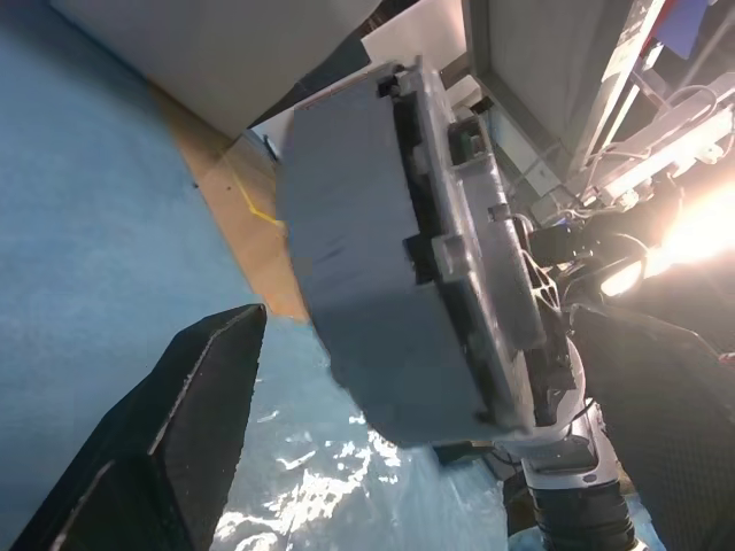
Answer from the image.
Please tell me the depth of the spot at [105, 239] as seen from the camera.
Maybe 27 cm.

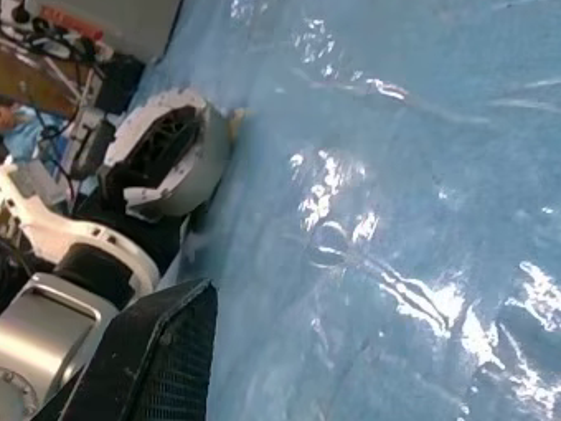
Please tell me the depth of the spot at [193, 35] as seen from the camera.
Maybe 66 cm.

